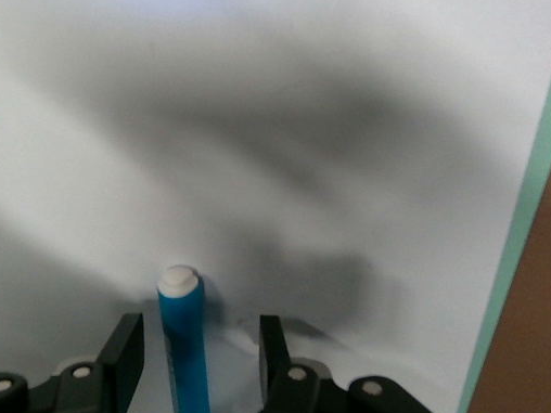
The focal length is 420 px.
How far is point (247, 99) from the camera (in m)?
0.141
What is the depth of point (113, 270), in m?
0.169
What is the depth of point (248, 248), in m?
0.158
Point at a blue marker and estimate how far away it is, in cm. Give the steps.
Location: (183, 358)
Edge pixels: (167, 357), (205, 355)
Apparent span = sqrt((205 - 167)^2 + (357 - 355)^2) = 38 px
True span: about 1.5 cm
Distance from the camera = focal length * true span / apparent span = 420 * 1.5 / 38 = 16.6 cm
